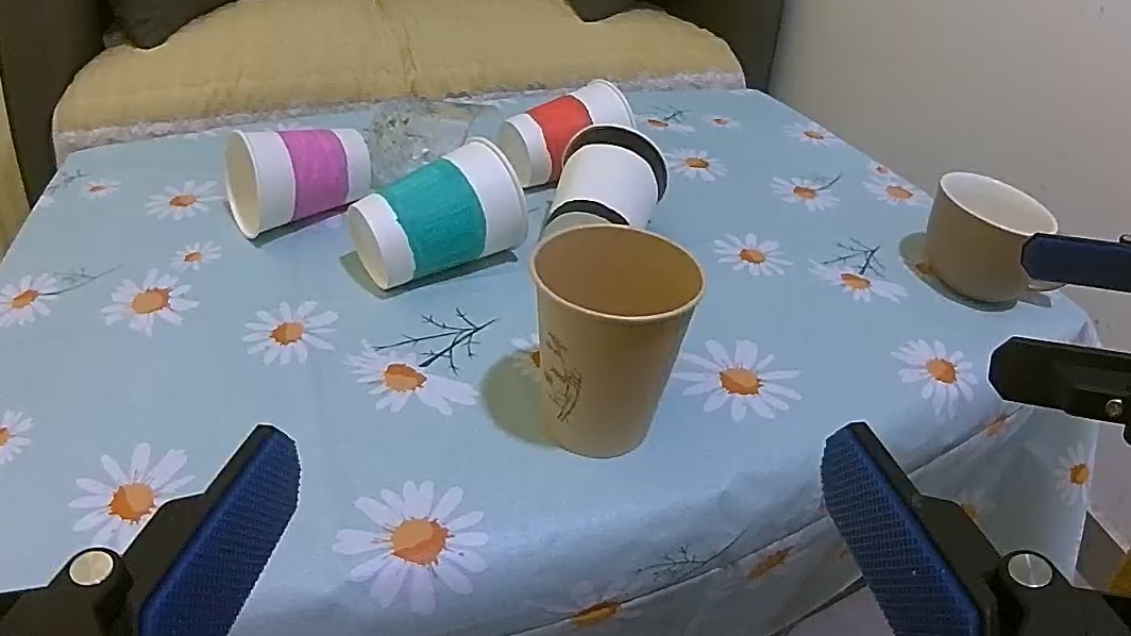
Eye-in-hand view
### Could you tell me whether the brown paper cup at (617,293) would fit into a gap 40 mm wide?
No.

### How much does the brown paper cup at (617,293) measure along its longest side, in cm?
10.0 cm.

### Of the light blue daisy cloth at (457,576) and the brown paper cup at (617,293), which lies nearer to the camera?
The light blue daisy cloth.

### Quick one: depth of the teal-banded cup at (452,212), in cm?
36.8 cm.

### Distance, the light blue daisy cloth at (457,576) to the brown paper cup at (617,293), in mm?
141 mm.

